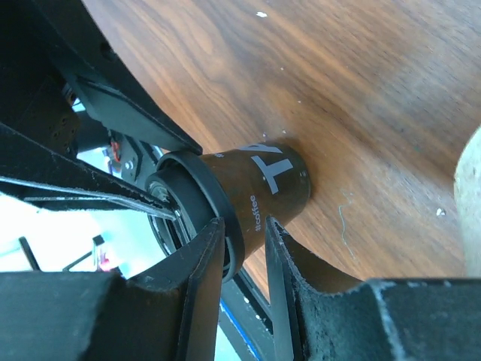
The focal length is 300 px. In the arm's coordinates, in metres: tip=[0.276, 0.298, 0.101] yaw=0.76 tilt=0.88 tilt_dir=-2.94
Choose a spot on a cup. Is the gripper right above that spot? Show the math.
Cup: pixel (274, 184)
Spot straight below the gripper: (337, 170)
Offset right in the image ≈ -0.016 m
Offset up in the image ≈ -0.001 m
Image right, in the arm's axes = (cos(yaw), sin(yaw)) = (cos(0.76), sin(0.76)) = (0.725, 0.689)
Image up, in the arm's axes = (-sin(yaw), cos(yaw)) = (-0.689, 0.725)
Move = offset right * image right + offset up * image up = -0.016 * (0.725, 0.689) + (-0.001) * (-0.689, 0.725) = (-0.011, -0.012) m
Goal = tip + move = (0.276, 0.298) + (-0.011, -0.012) = (0.265, 0.286) m
Length of the move = sqrt((-0.011)^2 + (-0.012)^2) = 0.016 m
Lined up (within 0.02 m)? 0.016 < 0.02, so yes
